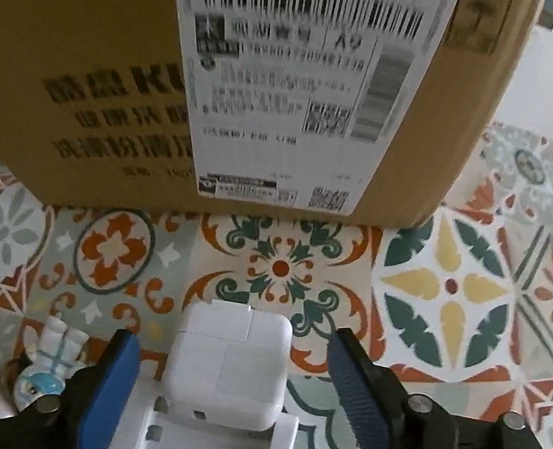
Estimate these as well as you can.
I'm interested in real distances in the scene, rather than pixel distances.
### Distance, the point at (x=495, y=267) to the point at (x=109, y=369)?
~0.196 m

### Find the distance between the point at (x=159, y=316) and the camera.
0.158 m.

### Work out how far the point at (x=224, y=423) is from the point at (x=97, y=313).
Roughly 0.091 m.

### If you stretched a string from the point at (x=159, y=316) straight to the point at (x=309, y=86), how long would it be?
0.124 m or so.

### Measure how much further back the point at (x=97, y=313) is relative to the point at (x=109, y=369).
By about 0.080 m.

### distance camera the point at (x=309, y=86)
I'd say 0.101 m.

### Given 0.4 m, is the point at (x=21, y=245) nearer the camera than that? Write 1 for yes and 0 for no.
1

### From the camera's viewpoint, is the point at (x=224, y=423) closer in than the point at (x=495, y=267)? Write 1 for yes and 0 for no.
1

